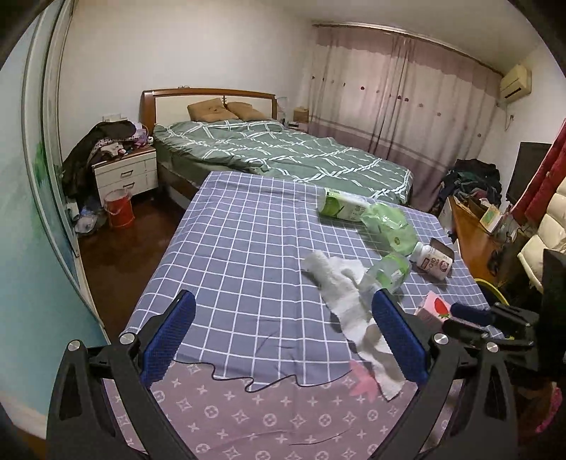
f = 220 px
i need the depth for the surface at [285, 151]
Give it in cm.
Approximately 155.3cm.
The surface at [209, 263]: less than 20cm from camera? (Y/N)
N.
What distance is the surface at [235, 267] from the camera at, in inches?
Approximately 11.7in.
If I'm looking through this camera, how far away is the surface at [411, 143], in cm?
Approximately 242.5cm.
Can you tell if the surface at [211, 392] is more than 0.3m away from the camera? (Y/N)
N.
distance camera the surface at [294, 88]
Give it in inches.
Approximately 117.5in.
